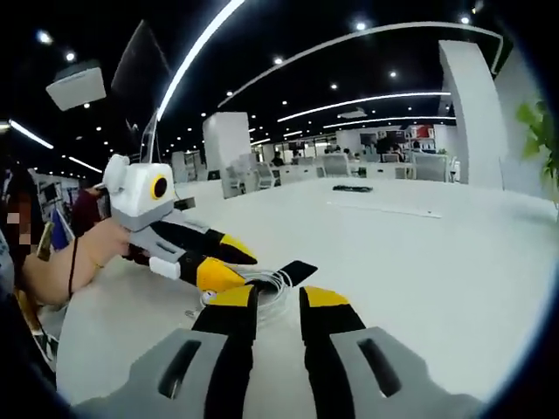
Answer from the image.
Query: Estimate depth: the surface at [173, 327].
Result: 0.12 m
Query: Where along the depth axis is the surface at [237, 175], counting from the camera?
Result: 4.46 m
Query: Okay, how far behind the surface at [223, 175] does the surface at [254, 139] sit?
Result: 0.89 m
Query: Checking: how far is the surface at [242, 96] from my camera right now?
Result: 4.07 m
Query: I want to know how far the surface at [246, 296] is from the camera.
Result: 0.10 m
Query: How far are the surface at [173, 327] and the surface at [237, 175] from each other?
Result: 4.53 m
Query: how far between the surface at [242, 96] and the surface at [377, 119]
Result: 4.09 m
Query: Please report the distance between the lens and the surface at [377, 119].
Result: 4.68 m
